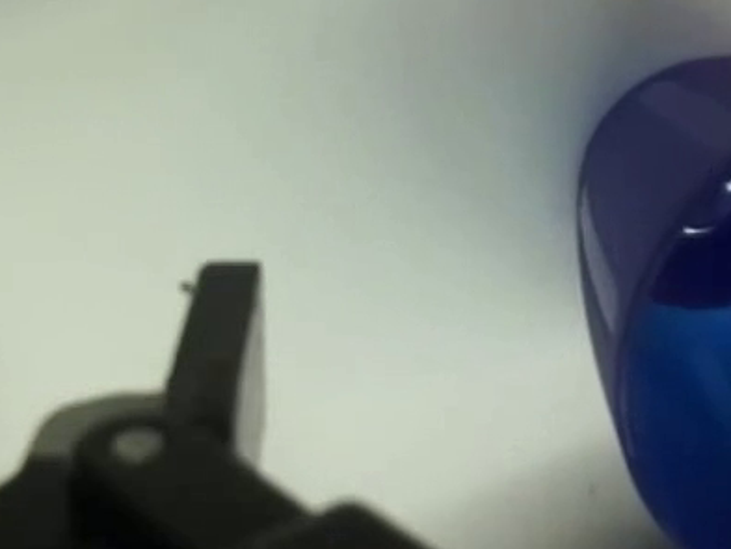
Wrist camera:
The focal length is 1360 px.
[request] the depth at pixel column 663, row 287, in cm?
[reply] around 26.6 centimeters
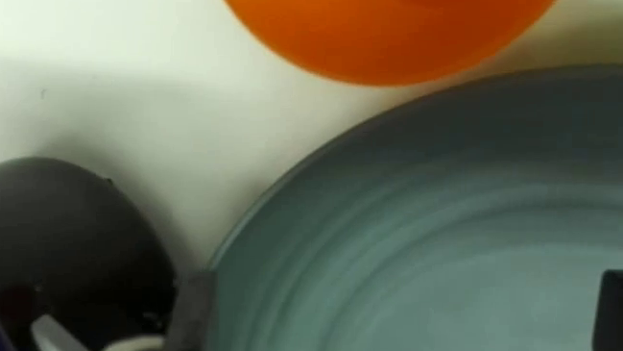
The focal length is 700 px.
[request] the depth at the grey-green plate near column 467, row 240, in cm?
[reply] around 22.1 centimeters
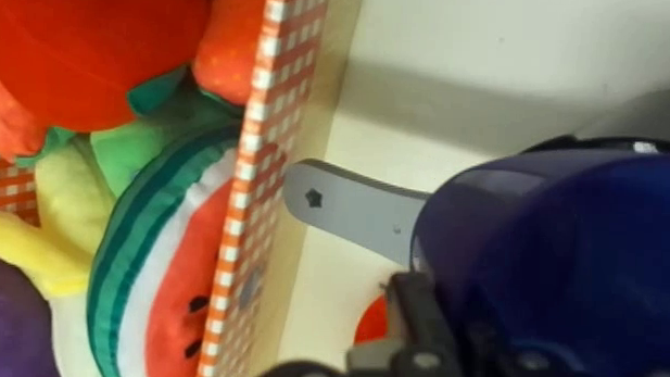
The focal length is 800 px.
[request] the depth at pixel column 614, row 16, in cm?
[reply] around 28.7 centimeters
